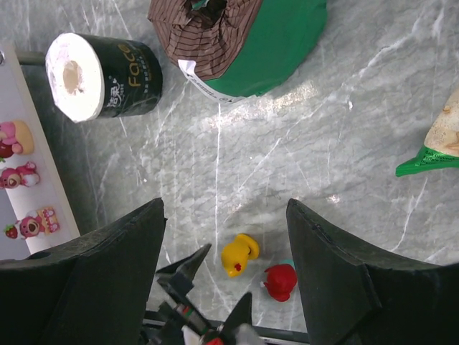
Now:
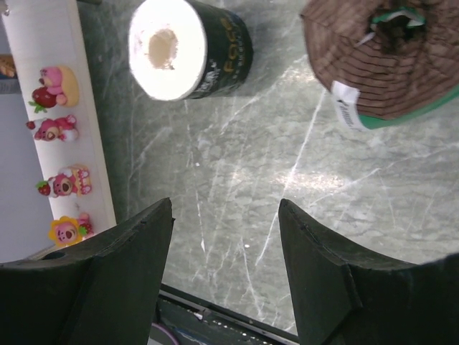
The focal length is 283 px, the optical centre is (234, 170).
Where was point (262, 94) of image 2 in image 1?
[177, 102]
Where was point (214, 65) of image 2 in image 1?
[114, 81]
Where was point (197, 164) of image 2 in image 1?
[145, 180]
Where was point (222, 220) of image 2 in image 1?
[177, 227]
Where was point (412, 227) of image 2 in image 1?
[322, 184]
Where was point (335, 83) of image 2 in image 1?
[179, 61]
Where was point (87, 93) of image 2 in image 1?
[40, 139]
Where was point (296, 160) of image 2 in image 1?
[217, 151]
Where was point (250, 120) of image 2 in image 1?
[174, 127]
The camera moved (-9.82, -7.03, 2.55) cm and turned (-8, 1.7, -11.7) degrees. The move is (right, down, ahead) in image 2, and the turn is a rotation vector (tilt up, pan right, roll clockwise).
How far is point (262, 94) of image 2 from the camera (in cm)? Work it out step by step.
Same point in image 1: (177, 102)
Lens distortion: small
Corrected for the turn = (177, 102) rotated by (8, -1.7, 11.7) degrees = (185, 46)
Shift in x = 185 - 262 = -77 px
Pixels from centre = 185 - 234 = -49 px
Depth = (focal length * move right - pixels from centre * move ahead) / shift = (283 * (-9.82) - (-49) * 2.55) / (-77) = (-2779.06 - (-124.95)) / (-77) = -2654.11 / (-77) = 34.5 cm
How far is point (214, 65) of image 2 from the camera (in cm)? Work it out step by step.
Same point in image 1: (114, 81)
Lens distortion: small
Corrected for the turn = (114, 81) rotated by (8, -1.7, 11.7) degrees = (122, 8)
Shift in x = 122 - 214 = -92 px
Pixels from centre = 122 - 234 = -112 px
Depth = (focal length * move right - pixels from centre * move ahead) / shift = (283 * (-9.82) - (-112) * 2.55) / (-92) = (-2779.06 - (-285.6)) / (-92) = -2493.46 / (-92) = 27.1 cm
